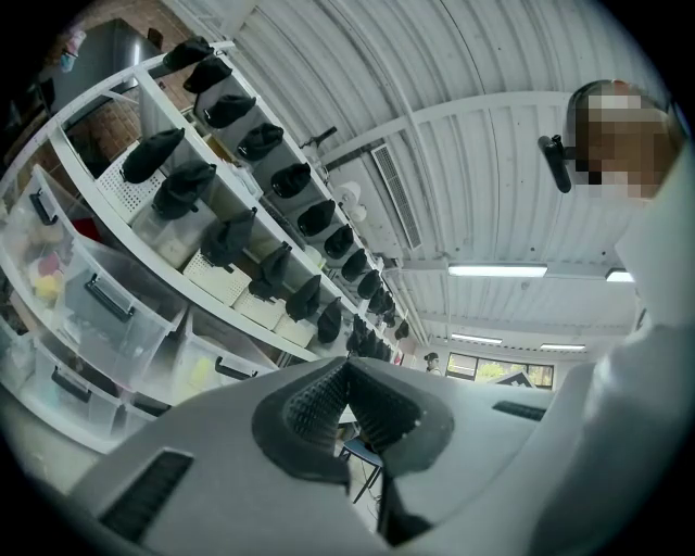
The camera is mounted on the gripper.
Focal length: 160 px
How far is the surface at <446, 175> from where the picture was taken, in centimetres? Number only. 133.3
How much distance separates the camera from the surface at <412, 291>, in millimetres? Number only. 3375
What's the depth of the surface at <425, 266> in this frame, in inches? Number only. 95.1
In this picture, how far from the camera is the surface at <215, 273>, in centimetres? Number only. 51.2
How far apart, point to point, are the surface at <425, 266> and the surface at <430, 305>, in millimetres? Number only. 1573
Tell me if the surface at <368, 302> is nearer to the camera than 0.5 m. No
